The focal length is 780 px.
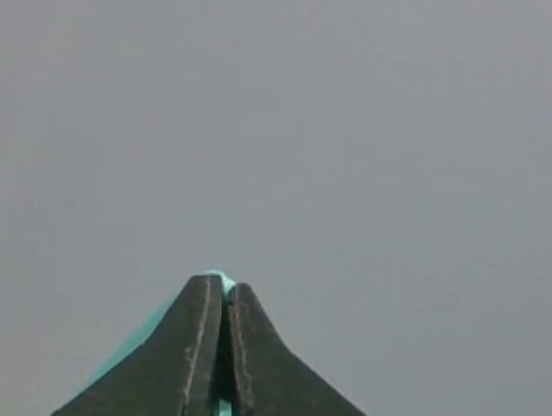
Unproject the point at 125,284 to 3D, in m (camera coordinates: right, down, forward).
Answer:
(-0.096, 0.049, 0.491)

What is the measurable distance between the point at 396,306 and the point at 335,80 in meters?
0.165

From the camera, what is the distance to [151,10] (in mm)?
391

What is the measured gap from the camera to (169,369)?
0.096 meters

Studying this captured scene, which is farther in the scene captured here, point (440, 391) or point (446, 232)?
point (440, 391)

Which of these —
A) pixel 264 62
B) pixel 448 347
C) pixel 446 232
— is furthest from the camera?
pixel 448 347

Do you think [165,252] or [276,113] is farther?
[165,252]

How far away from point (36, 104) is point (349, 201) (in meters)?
0.186

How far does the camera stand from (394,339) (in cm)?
52.1

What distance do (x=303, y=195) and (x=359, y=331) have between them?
11.4cm

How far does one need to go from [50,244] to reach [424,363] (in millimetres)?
261

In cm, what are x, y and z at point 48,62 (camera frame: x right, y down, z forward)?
(-12.1, -7.7, 40.5)

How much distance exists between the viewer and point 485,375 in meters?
0.540

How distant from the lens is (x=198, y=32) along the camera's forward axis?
15.67 inches

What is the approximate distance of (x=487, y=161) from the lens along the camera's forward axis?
0.445 metres

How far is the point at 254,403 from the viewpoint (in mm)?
85

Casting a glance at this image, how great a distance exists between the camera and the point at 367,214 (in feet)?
1.519

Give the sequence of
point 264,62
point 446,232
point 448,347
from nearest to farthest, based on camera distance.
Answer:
point 264,62 → point 446,232 → point 448,347

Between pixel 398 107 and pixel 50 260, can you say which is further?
pixel 50 260

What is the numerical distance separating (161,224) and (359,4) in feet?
0.571

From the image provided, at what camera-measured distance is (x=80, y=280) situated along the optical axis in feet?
1.602

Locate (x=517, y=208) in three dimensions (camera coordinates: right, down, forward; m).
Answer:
(0.141, 0.001, 0.463)

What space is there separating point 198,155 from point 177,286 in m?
0.098
